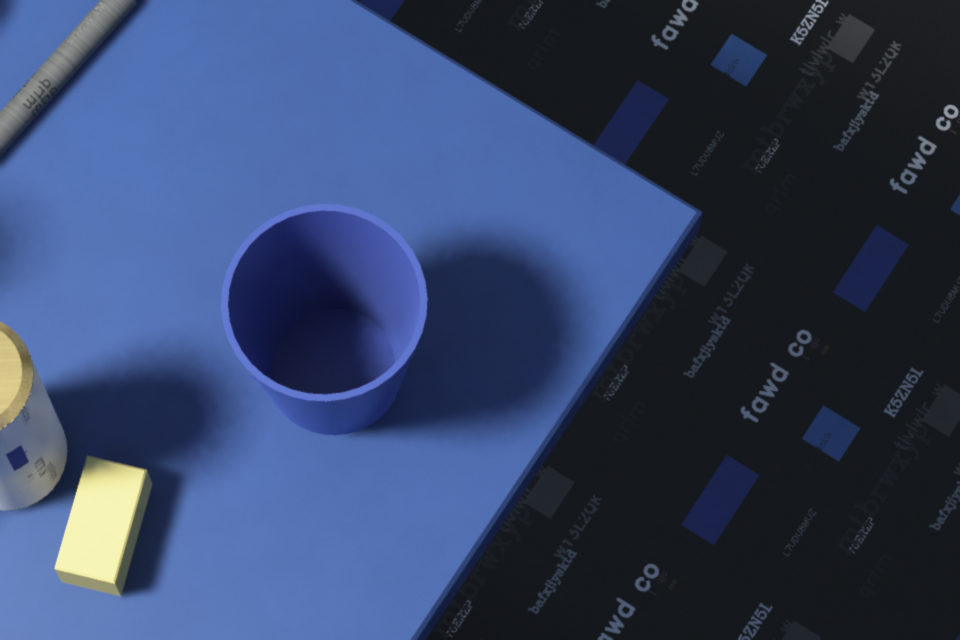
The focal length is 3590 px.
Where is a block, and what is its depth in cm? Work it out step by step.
Location: (103, 525)
Opposite edges: (86, 587), (121, 464)
Size in the image = √((121 - 86)² + (587 - 464)²) = 128 px
True size ≈ 5.6 cm
Depth = focal length · true size / size in the image = 3590 · 5.6 / 128 = 157.1 cm
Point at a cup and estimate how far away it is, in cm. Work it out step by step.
Location: (325, 314)
Opposite edges: (261, 226), (397, 392)
Size in the image = √((397 - 261)² + (392 - 226)²) = 215 px
True size ≈ 9.6 cm
Depth = focal length · true size / size in the image = 3590 · 9.6 / 215 = 160.3 cm
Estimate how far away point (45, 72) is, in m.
1.646
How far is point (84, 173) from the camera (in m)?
1.646
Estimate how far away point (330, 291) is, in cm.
160.6
